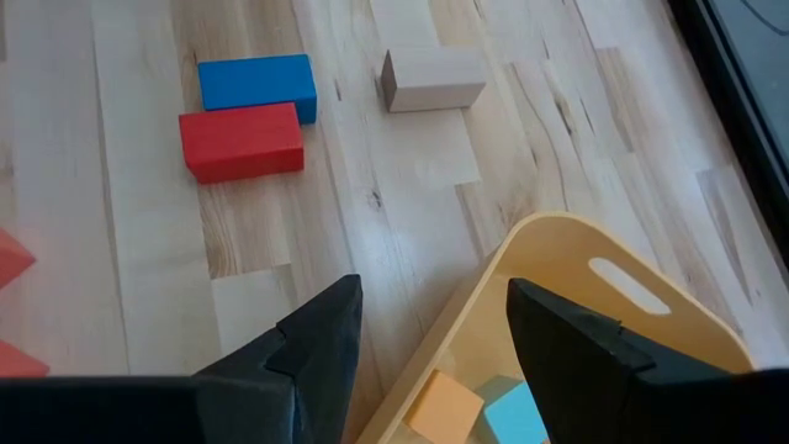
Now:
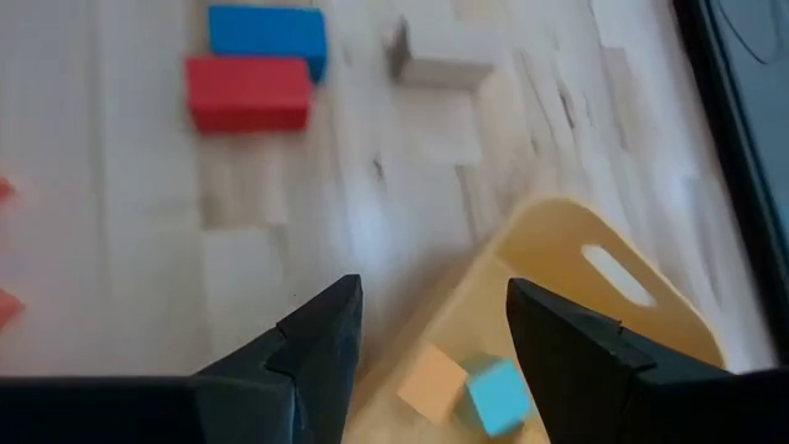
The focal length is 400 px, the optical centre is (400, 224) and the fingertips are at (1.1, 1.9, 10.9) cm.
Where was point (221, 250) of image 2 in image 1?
[231, 296]
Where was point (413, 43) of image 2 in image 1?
[399, 73]
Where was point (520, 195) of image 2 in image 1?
[524, 209]
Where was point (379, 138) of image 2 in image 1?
[374, 168]
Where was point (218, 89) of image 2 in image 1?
[214, 143]
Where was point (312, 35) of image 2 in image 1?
[299, 78]
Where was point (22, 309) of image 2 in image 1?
[47, 370]
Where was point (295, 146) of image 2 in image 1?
[293, 187]
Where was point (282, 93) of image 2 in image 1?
[275, 138]
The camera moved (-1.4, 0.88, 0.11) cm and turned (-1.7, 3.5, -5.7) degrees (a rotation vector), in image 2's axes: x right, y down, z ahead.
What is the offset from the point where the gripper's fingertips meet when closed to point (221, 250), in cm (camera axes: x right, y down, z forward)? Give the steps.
Match in image 1: (231, 296)
Lens distortion: small
Without the rotation = (231, 296) rotated by (1.7, -3.5, 5.7) degrees = (196, 267)
Parallax in x = 196 - 221 = -25 px
Pixels from centre = 196 - 400 = -204 px
Depth = (focal length * move right - pixels from centre * move ahead) / parallax = (400 * (-1.4) - (-204) * 0.11) / (-25) = (-560 - (-22.44)) / (-25) = -537.56 / (-25) = 21.5 cm
Right of the camera = (x - centre x) * depth / focal length = (221 - 400) * 21.5 / 400 = -9.6 cm
Down from the camera = (y - centre y) * depth / focal length = (250 - 224) * 21.5 / 400 = 1.4 cm
From the fingertips = (right, down, depth) - fingertips = (-9.6, 1.4, 21.5) - (1.1, 1.9, 10.9) = (-10.7, -0.5, 10.6) cm
Is that point where the fingertips would close? no
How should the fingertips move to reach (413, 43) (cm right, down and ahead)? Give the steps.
Match in image 1: (399, 73)
Lens distortion: small
Without the rotation = (399, 73) rotated by (1.7, -3.5, 5.7) degrees = (390, 59)
Parallax in x = 390 - 413 = -23 px
Pixels from centre = 390 - 400 = -10 px
Depth = (focal length * move right - pixels from centre * move ahead) / parallax = (400 * (-1.4) - (-10) * 0.11) / (-23) = (-560 - (-1.1)) / (-23) = -558.9 / (-23) = 24.3 cm
Right of the camera = (x - centre x) * depth / focal length = (413 - 400) * 24.3 / 400 = 0.8 cm
Down from the camera = (y - centre y) * depth / focal length = (43 - 224) * 24.3 / 400 = -11.0 cm
From the fingertips = (right, down, depth) - fingertips = (0.8, -11.0, 24.3) - (1.1, 1.9, 10.9) = (-0.3, -12.9, 13.4) cm
Is that point where the fingertips would close? no
